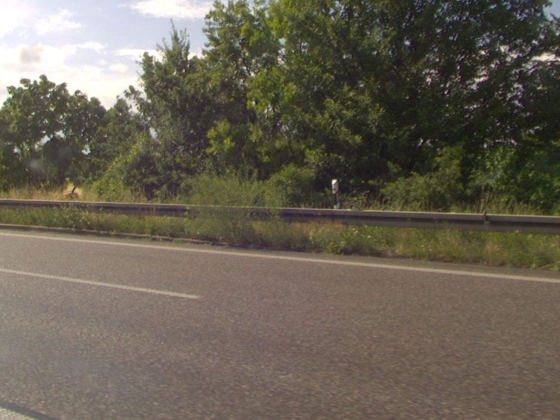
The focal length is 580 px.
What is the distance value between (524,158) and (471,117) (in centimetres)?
153

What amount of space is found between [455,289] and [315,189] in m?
8.32

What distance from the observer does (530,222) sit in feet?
35.8

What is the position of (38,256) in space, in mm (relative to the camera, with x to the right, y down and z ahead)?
(-4404, 848, 10151)

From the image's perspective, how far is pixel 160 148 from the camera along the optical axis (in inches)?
789

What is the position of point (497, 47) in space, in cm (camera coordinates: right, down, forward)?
(604, -447, 1772)

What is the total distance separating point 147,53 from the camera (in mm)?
23998

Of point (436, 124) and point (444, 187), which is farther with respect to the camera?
point (436, 124)

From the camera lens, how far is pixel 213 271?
907 centimetres

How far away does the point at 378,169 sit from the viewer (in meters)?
15.7

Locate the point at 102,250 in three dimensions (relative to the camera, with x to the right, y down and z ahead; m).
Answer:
(-3.54, 0.80, 11.26)

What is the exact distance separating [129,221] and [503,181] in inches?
339

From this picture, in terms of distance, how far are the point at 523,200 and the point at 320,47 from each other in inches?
330

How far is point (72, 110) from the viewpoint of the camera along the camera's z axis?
2822 centimetres

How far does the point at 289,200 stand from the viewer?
51.2 ft

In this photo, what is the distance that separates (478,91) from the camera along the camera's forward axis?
56.0 feet

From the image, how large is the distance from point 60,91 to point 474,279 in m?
23.6

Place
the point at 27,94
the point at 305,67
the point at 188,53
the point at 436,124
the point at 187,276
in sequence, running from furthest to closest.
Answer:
the point at 27,94
the point at 188,53
the point at 305,67
the point at 436,124
the point at 187,276

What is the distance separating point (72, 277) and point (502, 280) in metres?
6.07

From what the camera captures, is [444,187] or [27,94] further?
[27,94]

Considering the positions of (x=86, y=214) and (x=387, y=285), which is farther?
(x=86, y=214)

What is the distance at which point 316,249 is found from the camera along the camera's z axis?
12.1 meters

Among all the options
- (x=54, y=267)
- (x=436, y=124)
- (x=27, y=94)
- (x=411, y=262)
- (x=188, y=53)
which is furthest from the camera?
(x=27, y=94)
